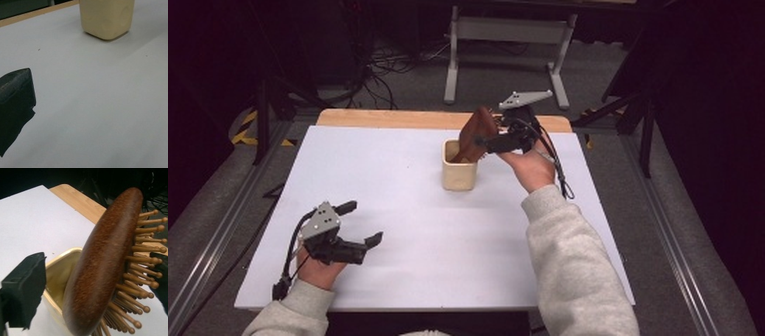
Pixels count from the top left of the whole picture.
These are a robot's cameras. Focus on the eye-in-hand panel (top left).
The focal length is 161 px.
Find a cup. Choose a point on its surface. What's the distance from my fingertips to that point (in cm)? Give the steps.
Where the fingertips would meet: at (109, 73), depth ≈ 10.8 cm
Cup: at (107, 14), depth ≈ 26.4 cm
Ahead = object depth − fingertip depth = 26.4 − 10.8 = 15.6 cm
Right of the fingertips ≈ 0.3 cm
Down from the fingertips ≈ -10.5 cm
Total distance = √(ahead² + right² + down²) = √(15.6² + 0.3² + (-10.5)²) = 18.8 cm
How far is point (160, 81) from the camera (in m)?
0.223
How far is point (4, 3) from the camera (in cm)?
139.6
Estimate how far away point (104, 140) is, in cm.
15.6
